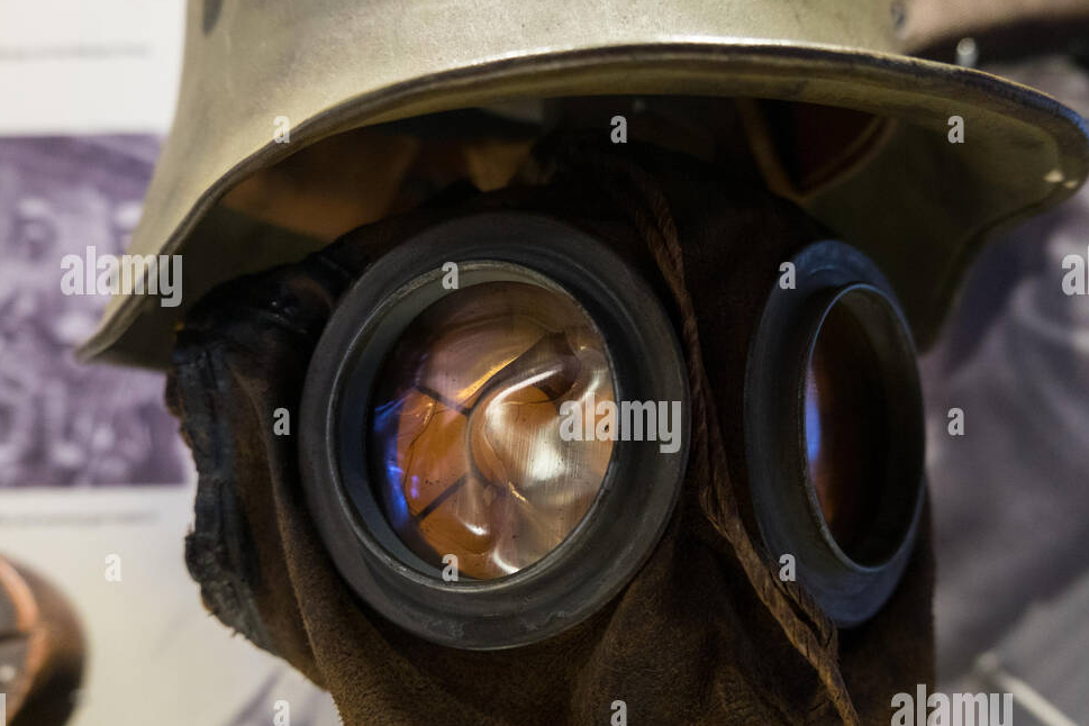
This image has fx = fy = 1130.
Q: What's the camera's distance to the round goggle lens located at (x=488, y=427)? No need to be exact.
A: The depth is 26 cm.
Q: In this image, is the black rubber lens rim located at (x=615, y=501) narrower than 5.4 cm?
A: nope
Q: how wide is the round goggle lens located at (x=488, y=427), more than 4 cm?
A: yep
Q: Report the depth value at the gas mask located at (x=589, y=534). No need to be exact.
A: Its depth is about 24 cm.
